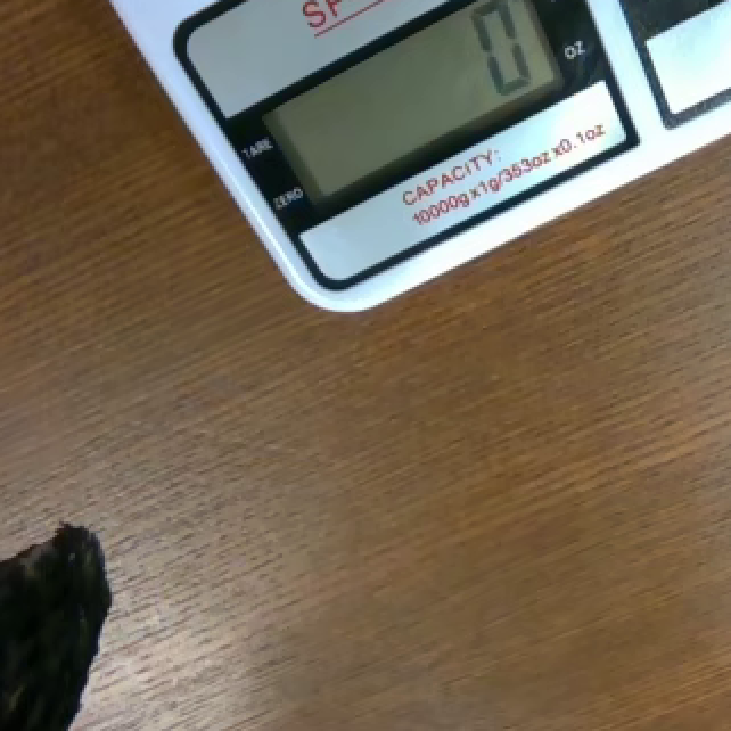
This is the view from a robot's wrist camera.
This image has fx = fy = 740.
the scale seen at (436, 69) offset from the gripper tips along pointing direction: 6.9 cm.
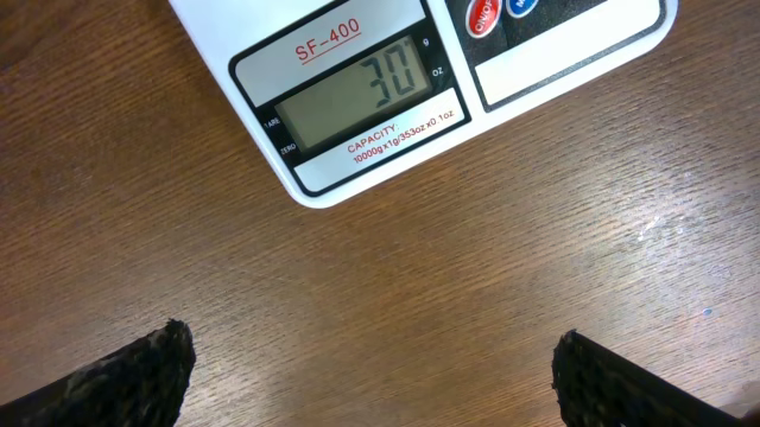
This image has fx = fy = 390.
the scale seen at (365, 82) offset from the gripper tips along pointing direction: 6.9 cm.
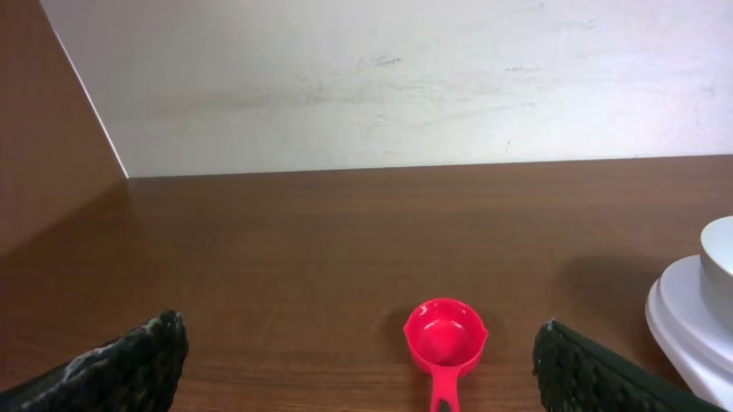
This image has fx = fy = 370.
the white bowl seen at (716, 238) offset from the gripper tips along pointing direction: 15.3 cm.
